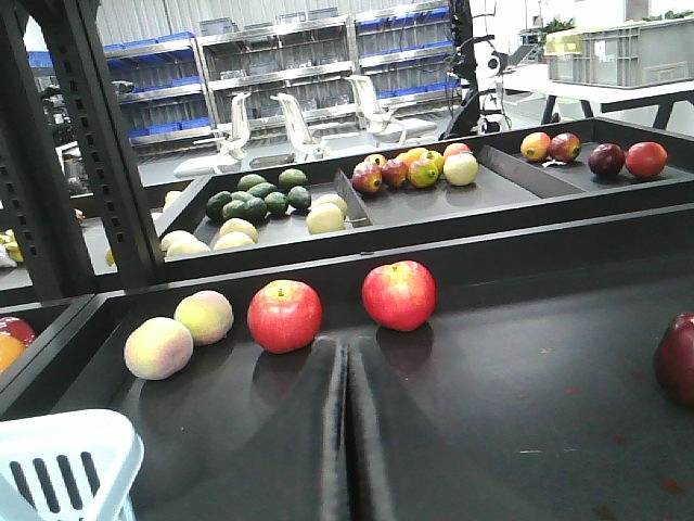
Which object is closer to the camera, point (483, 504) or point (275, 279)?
point (483, 504)

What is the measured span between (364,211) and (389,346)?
46.0 centimetres

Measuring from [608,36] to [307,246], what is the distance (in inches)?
69.81

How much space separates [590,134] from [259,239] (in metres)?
1.033

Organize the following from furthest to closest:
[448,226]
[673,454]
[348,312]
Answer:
1. [448,226]
2. [348,312]
3. [673,454]

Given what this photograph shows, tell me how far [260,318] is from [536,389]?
13.20 inches

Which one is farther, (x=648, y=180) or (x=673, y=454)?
(x=648, y=180)

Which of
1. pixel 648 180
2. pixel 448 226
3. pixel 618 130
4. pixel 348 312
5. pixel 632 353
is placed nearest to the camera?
pixel 632 353

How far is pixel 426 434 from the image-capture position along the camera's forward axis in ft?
0.262

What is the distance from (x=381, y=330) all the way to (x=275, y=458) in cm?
67.7

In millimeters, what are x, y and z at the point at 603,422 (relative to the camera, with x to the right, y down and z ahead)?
(242, 167, 506)

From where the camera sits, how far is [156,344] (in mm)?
670

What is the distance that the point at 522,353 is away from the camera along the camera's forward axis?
63.5cm

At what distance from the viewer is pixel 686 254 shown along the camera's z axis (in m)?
0.817

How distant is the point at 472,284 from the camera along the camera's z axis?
2.718 feet

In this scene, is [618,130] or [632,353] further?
[618,130]

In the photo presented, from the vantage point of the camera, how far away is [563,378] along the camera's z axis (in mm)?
579

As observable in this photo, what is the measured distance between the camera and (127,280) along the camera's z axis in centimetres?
84.0

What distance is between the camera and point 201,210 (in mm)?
1388

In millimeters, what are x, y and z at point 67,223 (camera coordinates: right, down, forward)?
(-438, -33, 858)

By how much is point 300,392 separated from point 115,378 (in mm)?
707

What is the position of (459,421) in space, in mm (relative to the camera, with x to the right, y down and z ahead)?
(114, 177, 537)

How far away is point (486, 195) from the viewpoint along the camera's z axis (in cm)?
124.4
